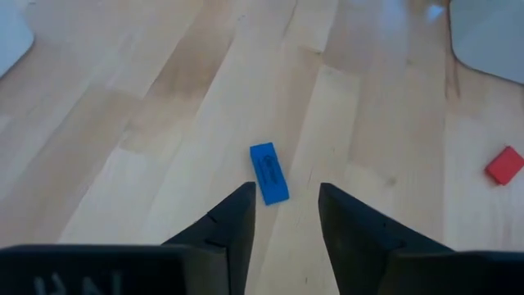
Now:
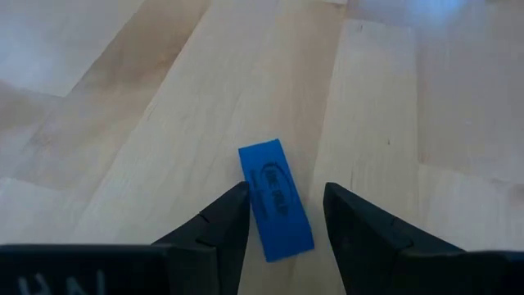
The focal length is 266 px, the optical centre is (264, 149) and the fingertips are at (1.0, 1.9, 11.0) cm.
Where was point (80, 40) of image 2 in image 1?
[145, 54]
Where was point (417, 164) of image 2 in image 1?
[346, 164]
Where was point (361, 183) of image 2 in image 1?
[316, 172]
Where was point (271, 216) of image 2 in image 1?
[269, 184]
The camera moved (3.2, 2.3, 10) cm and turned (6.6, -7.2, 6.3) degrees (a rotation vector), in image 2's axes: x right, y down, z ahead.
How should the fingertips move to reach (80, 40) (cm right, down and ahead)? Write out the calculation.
Same point in image 1: (145, 54)
Lens distortion: small
Without the rotation = (145, 54) rotated by (-6.6, 7.2, -6.3) degrees = (179, 102)
Shift in x = 179 - 80 = 99 px
Pixels from centre = 179 - 264 = -85 px
Depth = (focal length * move right - pixels from centre * move ahead) / shift = (266 * 3.2 - (-85) * 10) / 99 = (851.2 - (-850)) / 99 = 1701.2 / 99 = 17.2 cm
Right of the camera ~ -12.1 cm
Down from the camera ~ -7.2 cm
From the fingertips = (right, down, depth) - fingertips = (-12.1, -7.2, 17.2) - (1.0, 1.9, 11.0) = (-13.1, -9.1, 6.2) cm
Would the fingertips close on that exact spot? no
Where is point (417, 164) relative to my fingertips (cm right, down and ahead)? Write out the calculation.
Same point in image 1: (346, 164)
Lens distortion: small, but the shift is too small to rely on once the turn is undone
Estimated depth ~ 12.4 cm
Right of the camera = (x - centre x) * depth / focal length = (417 - 264) * 12.4 / 266 = 7.1 cm
Down from the camera = (y - centre y) * depth / focal length = (164 - 149) * 12.4 / 266 = 0.7 cm
From the fingertips = (right, down, depth) - fingertips = (7.1, 0.7, 12.4) - (1.0, 1.9, 11.0) = (6.1, -1.2, 1.4) cm
Would the fingertips close on that exact spot? no
